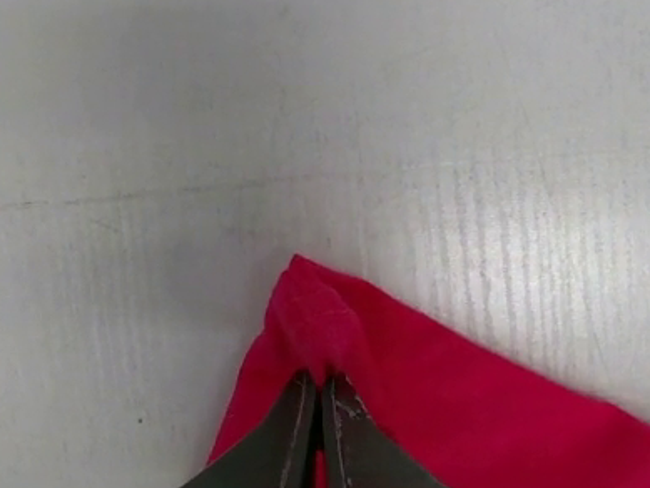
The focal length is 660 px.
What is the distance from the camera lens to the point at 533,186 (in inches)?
6.27

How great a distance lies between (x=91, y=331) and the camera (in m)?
0.17

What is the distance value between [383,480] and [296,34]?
0.11 m

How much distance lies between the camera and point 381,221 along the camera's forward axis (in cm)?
16.1

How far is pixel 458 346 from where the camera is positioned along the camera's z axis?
159 mm

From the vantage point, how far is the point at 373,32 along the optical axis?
0.520 ft

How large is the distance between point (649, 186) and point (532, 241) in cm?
3.1

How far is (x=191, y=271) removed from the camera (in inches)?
6.43

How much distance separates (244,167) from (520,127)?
6.7 cm

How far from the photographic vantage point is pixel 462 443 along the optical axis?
0.523ft

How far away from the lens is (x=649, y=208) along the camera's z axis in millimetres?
159

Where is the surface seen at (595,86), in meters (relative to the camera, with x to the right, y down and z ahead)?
(0.064, -0.037, 0.158)

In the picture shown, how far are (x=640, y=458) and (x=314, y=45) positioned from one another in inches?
5.04

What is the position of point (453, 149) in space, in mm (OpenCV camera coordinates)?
(31, -22, 159)

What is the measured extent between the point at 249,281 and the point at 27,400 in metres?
0.07

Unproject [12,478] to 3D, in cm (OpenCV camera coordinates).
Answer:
(-8.3, 6.2, 16.8)

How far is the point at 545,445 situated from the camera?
0.522 feet

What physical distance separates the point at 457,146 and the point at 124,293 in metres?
0.09
